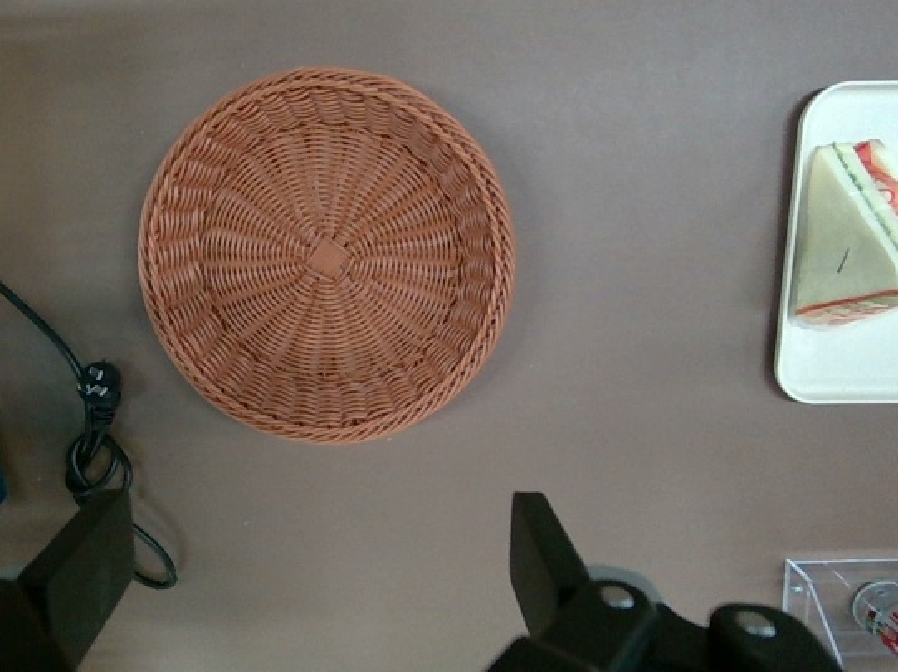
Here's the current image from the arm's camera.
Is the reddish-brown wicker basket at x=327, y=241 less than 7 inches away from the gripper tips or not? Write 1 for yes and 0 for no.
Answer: 0
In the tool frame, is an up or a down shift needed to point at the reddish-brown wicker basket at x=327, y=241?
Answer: up
